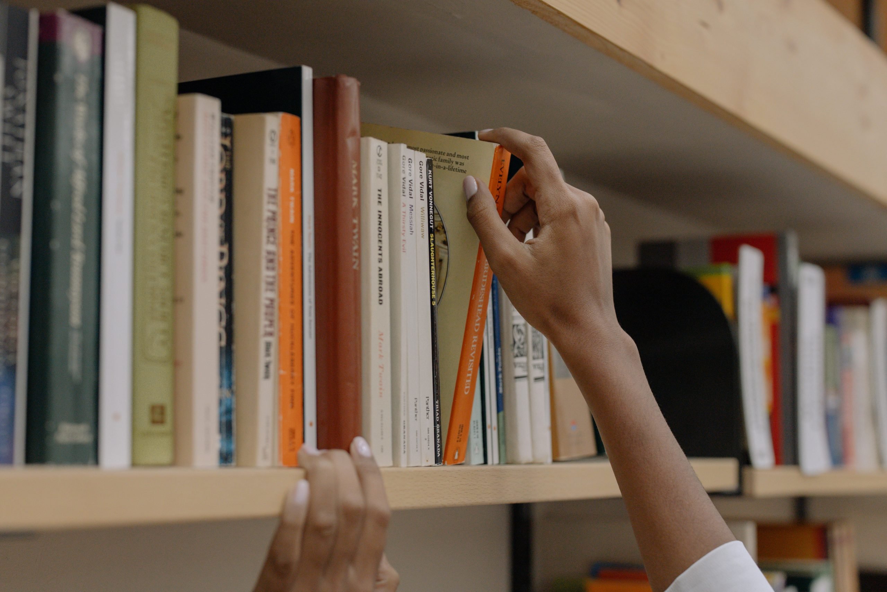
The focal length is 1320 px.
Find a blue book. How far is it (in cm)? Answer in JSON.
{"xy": [224, 298], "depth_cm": 67.9}
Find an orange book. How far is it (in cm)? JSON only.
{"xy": [288, 294], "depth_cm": 70.0}
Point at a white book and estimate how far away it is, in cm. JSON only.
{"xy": [25, 232], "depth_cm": 60.3}
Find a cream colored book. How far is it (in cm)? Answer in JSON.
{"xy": [197, 280], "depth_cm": 65.6}
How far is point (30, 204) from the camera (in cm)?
60.5
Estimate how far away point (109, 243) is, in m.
0.62
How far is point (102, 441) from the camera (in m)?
0.61
